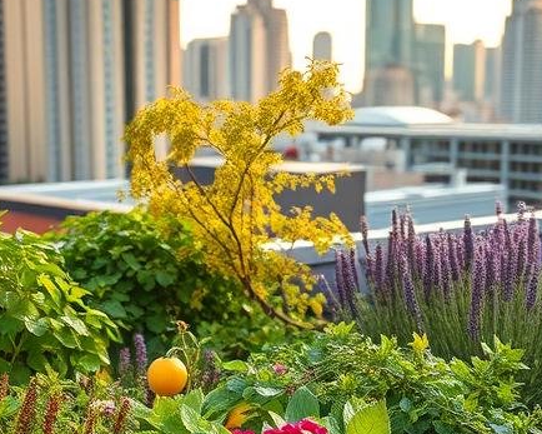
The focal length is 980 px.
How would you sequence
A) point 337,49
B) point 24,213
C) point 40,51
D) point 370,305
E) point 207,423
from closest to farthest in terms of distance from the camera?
point 207,423
point 370,305
point 337,49
point 24,213
point 40,51

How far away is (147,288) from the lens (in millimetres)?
2803

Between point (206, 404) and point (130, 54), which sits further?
point (130, 54)

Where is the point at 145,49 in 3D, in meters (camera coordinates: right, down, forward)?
(-8.60, -11.42, 67.81)

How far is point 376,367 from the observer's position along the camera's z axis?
172cm

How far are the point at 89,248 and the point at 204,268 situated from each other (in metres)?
0.35

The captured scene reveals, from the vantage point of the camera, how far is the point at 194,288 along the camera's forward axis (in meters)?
2.92

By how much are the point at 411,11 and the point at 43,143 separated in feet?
89.6

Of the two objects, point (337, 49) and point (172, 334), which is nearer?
point (172, 334)

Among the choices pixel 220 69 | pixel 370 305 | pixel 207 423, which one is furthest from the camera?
pixel 220 69

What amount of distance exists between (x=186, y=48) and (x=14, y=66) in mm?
12563

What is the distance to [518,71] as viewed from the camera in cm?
6534

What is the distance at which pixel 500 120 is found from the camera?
70.6 metres

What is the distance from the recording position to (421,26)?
59.9 m

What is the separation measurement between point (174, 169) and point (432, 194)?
23258 mm

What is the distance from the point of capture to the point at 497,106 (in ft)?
231

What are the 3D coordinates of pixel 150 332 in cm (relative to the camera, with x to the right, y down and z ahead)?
(-35, 33, 282)

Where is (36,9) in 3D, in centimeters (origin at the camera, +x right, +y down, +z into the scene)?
(-1531, -1351, 6491)

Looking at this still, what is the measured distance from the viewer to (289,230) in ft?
9.87

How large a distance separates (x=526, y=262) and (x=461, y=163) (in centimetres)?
5751

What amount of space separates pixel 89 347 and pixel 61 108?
66.8 metres

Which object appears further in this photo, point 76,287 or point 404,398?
point 76,287

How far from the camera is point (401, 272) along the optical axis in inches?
103
